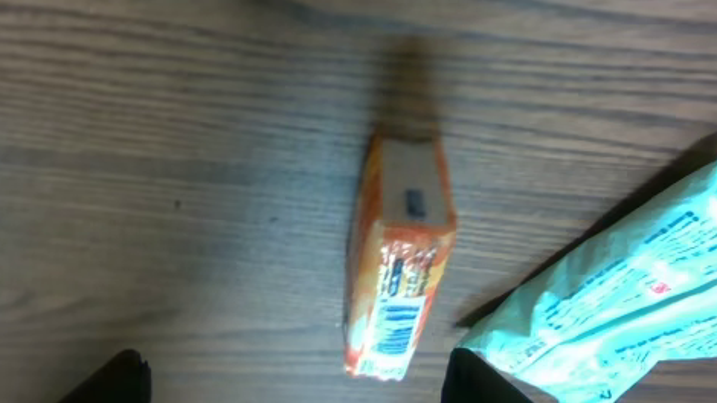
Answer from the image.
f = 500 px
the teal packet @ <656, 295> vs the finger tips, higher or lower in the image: higher
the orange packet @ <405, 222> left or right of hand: right
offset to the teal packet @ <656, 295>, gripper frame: 0.133 m to the right / 0.035 m down / 0.073 m forward
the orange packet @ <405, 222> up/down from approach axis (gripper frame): 0.006 m up
